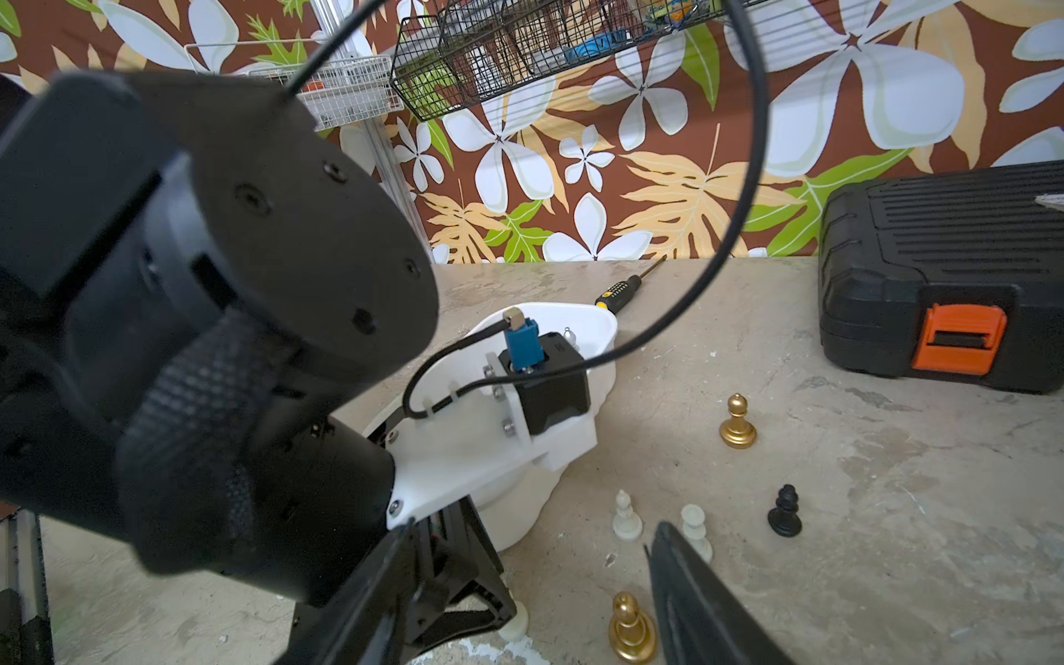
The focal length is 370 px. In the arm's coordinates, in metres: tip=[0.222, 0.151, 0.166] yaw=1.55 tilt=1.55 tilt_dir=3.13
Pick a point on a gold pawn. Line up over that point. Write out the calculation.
Gold pawn: at (737, 430)
Where the gripper would land: below the image
Error right in the image ~ 0.124 m
Error up in the image ~ 0.159 m
Image right, in the arm's axes = (cos(yaw), sin(yaw)) = (cos(1.55), sin(1.55)) = (0.021, 1.000)
Image up, in the arm's axes = (-sin(yaw), cos(yaw)) = (-1.000, 0.021)
Move = error right * image right + error up * image up = 0.124 * (0.021, 1.000) + 0.159 * (-1.000, 0.021) = (-0.156, 0.127) m
Target = tip + move = (0.222, 0.151) + (-0.156, 0.127) = (0.066, 0.278) m
Distance to move = sqrt((-0.156)**2 + 0.127**2) = 0.201 m
Lined up already (within 0.02 m)? 0.201 >= 0.02, so no
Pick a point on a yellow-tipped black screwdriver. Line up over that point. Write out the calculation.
Yellow-tipped black screwdriver: at (618, 294)
Where the gripper would land: below the image
Error right in the image ~ 0.084 m
Error up in the image ~ 0.394 m
Image right, in the arm's axes = (cos(yaw), sin(yaw)) = (cos(1.55), sin(1.55)) = (0.021, 1.000)
Image up, in the arm's axes = (-sin(yaw), cos(yaw)) = (-1.000, 0.021)
Move = error right * image right + error up * image up = 0.084 * (0.021, 1.000) + 0.394 * (-1.000, 0.021) = (-0.392, 0.092) m
Target = tip + move = (0.222, 0.151) + (-0.392, 0.092) = (-0.170, 0.243) m
Distance to move = sqrt((-0.392)**2 + 0.092**2) = 0.403 m
Lined up already (within 0.02 m)? 0.403 >= 0.02, so no
